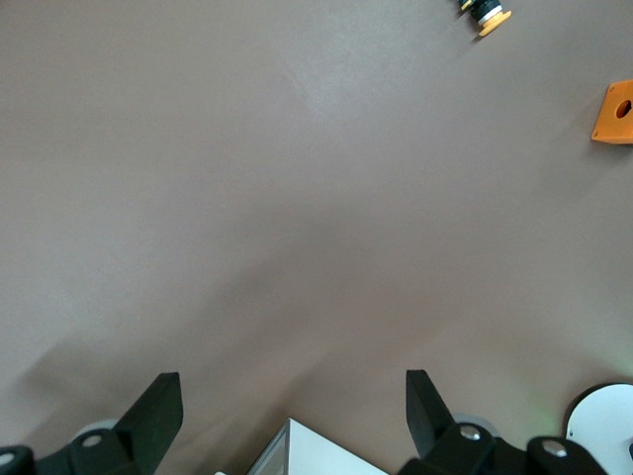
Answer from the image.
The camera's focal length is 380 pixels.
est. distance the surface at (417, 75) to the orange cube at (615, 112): 25.3 centimeters.
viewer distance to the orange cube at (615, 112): 47.7 centimeters.
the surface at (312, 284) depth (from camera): 54.5 centimeters.
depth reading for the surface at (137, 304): 54.3 centimeters.
